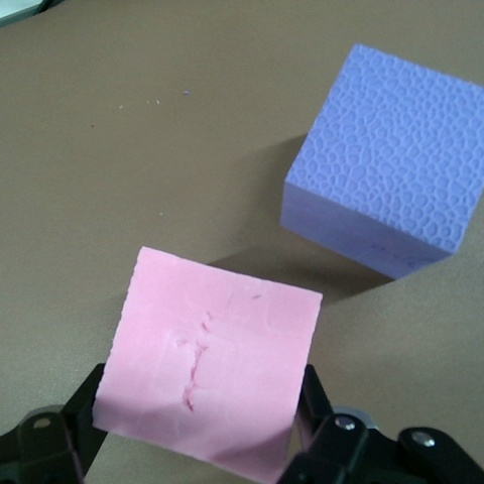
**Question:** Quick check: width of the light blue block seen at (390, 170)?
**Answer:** 0.058 m

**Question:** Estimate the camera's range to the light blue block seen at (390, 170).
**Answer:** 0.129 m

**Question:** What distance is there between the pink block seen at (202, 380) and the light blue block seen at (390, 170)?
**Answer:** 0.092 m

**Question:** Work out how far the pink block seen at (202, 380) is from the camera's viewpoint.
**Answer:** 0.122 m

